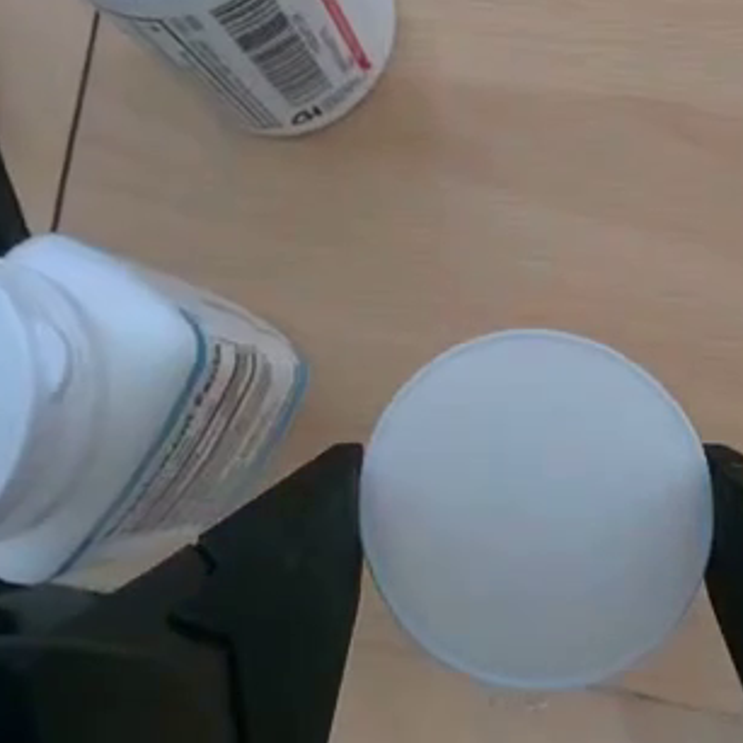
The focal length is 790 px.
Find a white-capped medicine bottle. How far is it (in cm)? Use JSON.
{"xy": [538, 502], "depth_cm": 9.6}
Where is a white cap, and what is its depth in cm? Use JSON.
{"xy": [398, 514], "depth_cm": 9.6}
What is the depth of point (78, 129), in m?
0.190
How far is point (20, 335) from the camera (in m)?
0.094
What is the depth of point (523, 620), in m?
0.094
